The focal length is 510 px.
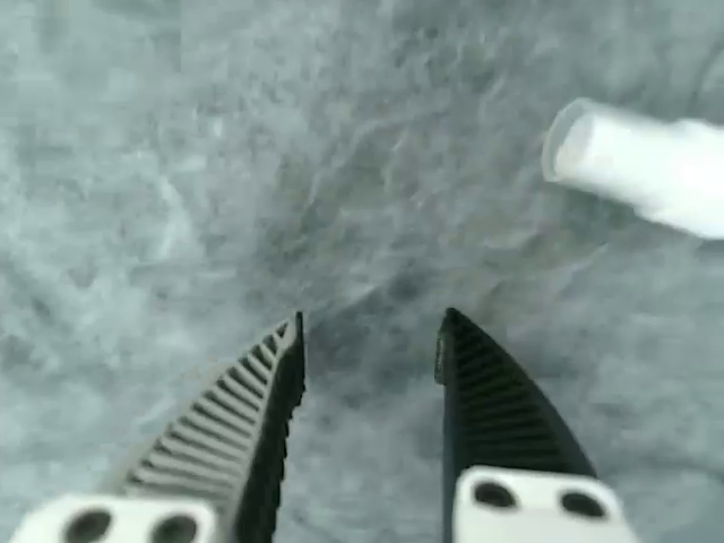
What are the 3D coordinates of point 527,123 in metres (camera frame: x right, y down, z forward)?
(0.038, -0.035, 0.117)

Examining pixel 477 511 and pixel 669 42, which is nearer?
pixel 477 511

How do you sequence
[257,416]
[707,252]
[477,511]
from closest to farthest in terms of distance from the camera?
[477,511] → [257,416] → [707,252]

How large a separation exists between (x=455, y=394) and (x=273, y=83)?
78mm

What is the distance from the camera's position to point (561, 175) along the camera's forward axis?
4.65 inches

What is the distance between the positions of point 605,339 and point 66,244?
135 mm

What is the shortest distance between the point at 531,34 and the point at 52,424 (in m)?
0.151

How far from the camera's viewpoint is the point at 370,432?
5.36 inches

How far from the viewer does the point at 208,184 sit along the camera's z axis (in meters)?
0.119

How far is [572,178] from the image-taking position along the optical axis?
117 millimetres

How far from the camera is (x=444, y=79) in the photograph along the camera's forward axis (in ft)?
0.376

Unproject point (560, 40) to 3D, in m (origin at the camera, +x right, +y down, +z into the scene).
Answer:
(0.044, -0.052, 0.113)

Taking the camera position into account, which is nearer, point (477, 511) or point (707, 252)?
point (477, 511)

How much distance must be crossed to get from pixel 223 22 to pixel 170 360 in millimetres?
81

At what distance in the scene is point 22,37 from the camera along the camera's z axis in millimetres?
110

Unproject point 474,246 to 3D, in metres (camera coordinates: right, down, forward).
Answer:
(0.028, -0.007, 0.124)

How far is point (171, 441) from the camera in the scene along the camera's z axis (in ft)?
0.290

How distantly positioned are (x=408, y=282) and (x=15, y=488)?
120mm

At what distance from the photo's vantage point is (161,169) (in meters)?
0.118

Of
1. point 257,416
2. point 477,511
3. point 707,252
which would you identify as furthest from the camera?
point 707,252

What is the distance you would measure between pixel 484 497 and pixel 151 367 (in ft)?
0.295

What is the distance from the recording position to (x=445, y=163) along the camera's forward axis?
11.9cm
